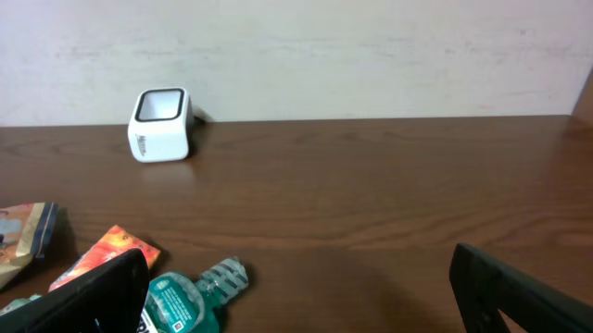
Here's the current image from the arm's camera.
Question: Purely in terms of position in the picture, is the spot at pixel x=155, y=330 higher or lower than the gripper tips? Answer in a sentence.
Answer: In the picture, the spot at pixel x=155, y=330 appears lower than the gripper tips.

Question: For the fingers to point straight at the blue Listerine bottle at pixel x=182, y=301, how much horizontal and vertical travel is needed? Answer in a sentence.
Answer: For a straight-on approach to the blue Listerine bottle at pixel x=182, y=301, shift the end effector 8.4 cm to the left and 11.4 cm down.

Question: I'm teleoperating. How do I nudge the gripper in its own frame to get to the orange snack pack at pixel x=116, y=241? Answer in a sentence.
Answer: The hand-frame displacement from the fingertips to the orange snack pack at pixel x=116, y=241 is 16.4 cm to the left, 10.7 cm down and 14.6 cm forward.

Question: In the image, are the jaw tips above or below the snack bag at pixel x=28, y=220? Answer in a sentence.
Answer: The jaw tips appear below the snack bag at pixel x=28, y=220 in the image.

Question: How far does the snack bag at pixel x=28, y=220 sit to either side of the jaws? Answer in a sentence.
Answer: To line the gripper up with the snack bag at pixel x=28, y=220, it needs to move 27.5 cm to the left.

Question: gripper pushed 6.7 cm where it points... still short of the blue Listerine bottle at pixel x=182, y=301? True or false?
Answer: True

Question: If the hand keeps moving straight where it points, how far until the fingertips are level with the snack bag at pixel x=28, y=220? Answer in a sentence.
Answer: The approach-axis offset between the TCP and the snack bag at pixel x=28, y=220 is 18.2 cm.

